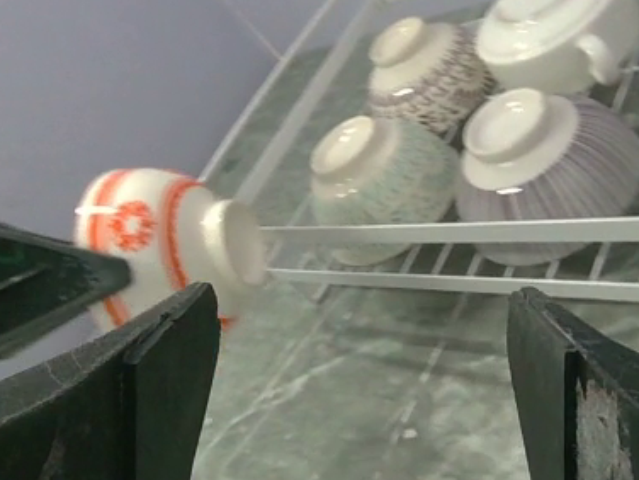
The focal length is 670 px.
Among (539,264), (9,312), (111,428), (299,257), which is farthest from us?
(299,257)

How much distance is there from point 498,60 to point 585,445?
382 millimetres

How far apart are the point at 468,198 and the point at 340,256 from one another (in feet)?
0.404

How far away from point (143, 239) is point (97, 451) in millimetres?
244

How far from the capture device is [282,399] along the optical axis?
505 mm

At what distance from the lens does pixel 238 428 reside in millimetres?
518

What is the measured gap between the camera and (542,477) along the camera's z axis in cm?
11.3

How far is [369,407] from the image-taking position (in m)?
0.440

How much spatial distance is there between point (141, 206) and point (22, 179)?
0.525 m

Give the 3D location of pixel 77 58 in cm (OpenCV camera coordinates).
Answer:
(-28.8, -21.7, 82.4)

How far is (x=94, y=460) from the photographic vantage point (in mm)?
89

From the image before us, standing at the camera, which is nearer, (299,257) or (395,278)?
(395,278)

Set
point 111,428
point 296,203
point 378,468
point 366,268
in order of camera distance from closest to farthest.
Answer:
point 111,428
point 378,468
point 366,268
point 296,203

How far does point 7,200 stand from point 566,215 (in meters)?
0.656

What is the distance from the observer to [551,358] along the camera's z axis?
0.106 meters

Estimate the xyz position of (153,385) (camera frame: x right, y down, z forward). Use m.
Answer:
(-0.026, 0.023, 0.110)

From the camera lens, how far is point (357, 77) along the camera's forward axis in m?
0.773

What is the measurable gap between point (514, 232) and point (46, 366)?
23.7 centimetres

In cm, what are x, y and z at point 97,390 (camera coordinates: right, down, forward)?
(-2.9, 2.0, 9.1)

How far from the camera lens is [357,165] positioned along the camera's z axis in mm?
432

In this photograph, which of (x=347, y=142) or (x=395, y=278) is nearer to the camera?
(x=395, y=278)

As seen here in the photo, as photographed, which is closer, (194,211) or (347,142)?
(194,211)

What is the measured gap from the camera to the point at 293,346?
537 millimetres
